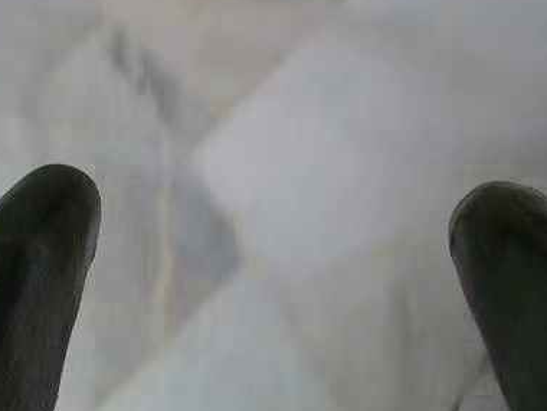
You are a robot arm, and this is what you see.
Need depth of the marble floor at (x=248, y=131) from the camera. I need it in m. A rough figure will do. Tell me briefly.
The estimated depth of the marble floor at (x=248, y=131) from the camera is 0.63 metres.
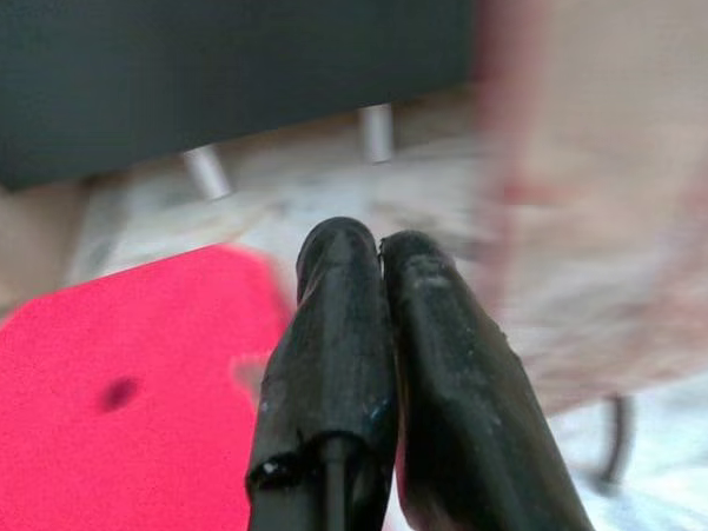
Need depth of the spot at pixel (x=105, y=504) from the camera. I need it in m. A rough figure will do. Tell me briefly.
The estimated depth of the spot at pixel (x=105, y=504) from the camera is 0.33 metres.
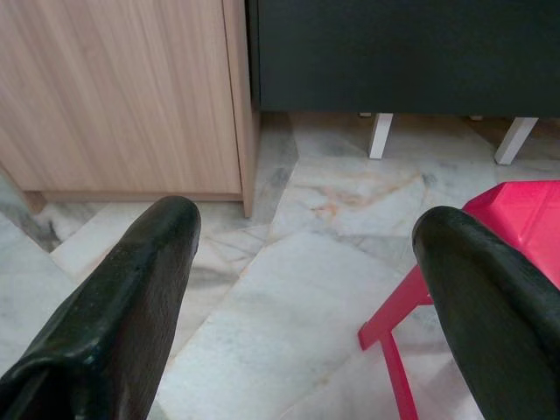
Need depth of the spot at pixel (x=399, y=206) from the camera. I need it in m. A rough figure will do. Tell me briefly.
The estimated depth of the spot at pixel (x=399, y=206) from the camera is 0.99 metres.
